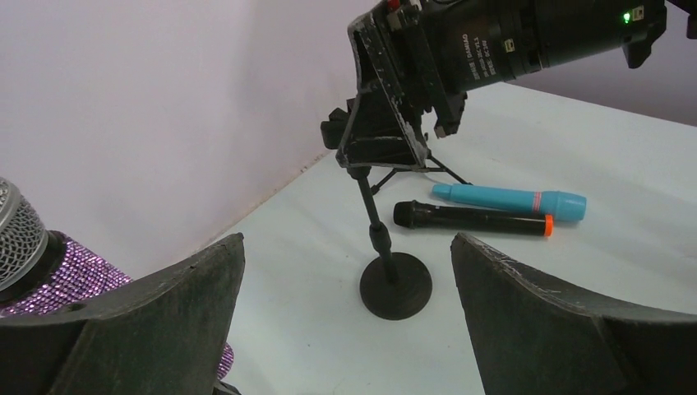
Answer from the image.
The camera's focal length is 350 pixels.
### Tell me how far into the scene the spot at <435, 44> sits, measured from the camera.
Approximately 217 mm

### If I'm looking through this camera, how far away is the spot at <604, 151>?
Approximately 624 mm

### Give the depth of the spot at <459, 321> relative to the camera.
Approximately 485 mm

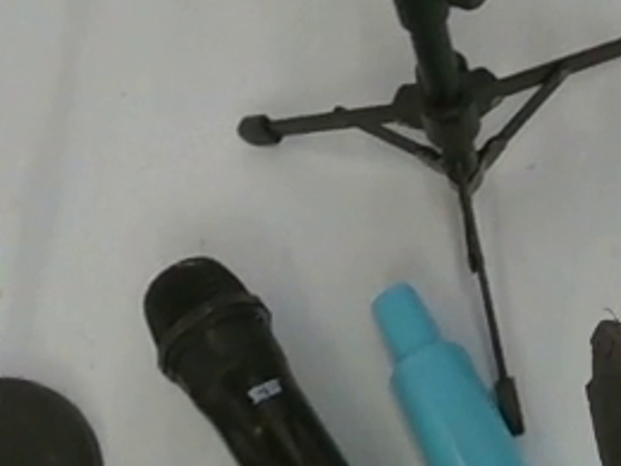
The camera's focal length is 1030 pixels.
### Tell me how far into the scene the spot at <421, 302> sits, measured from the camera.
Approximately 411 mm

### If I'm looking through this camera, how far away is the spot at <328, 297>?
Approximately 447 mm

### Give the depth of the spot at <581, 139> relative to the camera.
Approximately 450 mm

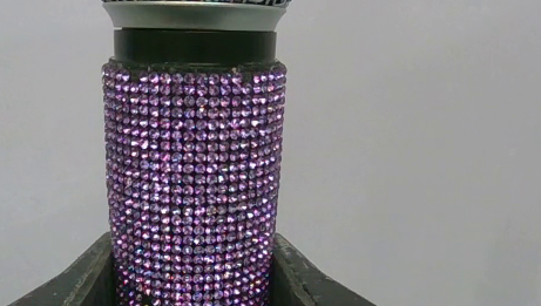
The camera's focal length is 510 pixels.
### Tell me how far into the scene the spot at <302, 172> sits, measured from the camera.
Approximately 727 mm

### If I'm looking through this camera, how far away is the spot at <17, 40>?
Approximately 590 mm

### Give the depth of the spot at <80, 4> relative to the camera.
Approximately 652 mm

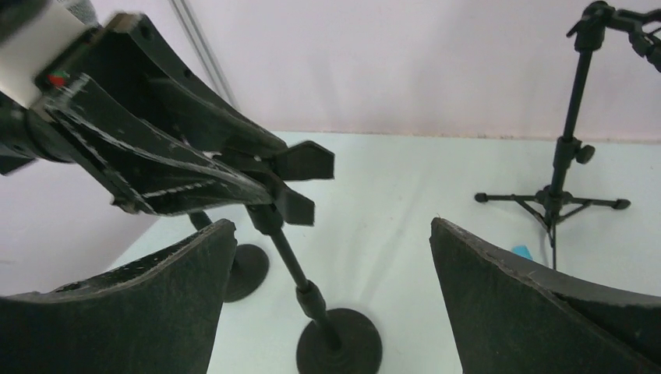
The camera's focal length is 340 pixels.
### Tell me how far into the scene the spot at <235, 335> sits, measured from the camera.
Approximately 483 mm

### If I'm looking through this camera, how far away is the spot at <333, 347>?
Approximately 413 mm

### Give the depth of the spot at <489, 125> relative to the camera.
Approximately 681 mm

